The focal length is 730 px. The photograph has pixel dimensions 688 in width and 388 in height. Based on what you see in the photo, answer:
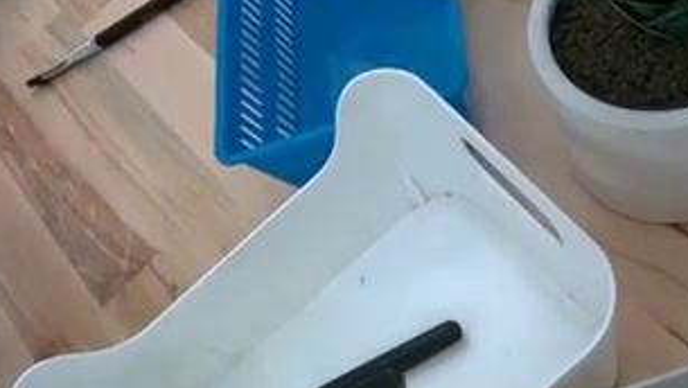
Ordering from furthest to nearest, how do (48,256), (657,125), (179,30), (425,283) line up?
(179,30)
(48,256)
(425,283)
(657,125)

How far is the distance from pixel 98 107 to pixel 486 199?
27.1 cm

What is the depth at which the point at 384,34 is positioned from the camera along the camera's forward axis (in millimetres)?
395

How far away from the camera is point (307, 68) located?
40.8cm

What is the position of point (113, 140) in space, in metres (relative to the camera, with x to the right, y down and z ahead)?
(-0.127, -0.028, 0.454)

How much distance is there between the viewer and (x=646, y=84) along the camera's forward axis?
0.778 feet

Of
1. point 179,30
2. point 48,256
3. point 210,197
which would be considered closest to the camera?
point 210,197

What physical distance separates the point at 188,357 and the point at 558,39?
197 millimetres

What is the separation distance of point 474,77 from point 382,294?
11.8 cm

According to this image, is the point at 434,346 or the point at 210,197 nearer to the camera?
the point at 434,346

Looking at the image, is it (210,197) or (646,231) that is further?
(210,197)

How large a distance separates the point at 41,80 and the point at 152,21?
0.260ft

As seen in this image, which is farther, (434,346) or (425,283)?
(425,283)

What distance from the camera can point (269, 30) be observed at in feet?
1.296

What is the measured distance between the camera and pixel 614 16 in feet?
0.836

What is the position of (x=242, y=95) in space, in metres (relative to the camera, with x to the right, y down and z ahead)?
(-0.044, -0.043, 0.354)

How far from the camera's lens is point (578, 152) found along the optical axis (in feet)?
0.886

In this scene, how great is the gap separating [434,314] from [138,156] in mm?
211

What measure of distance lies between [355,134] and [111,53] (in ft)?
0.828

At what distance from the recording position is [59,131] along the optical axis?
0.478m

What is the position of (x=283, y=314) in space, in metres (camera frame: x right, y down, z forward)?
(-0.026, 0.054, 0.333)

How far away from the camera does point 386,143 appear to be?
30.1 cm

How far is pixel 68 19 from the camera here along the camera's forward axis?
1.728ft
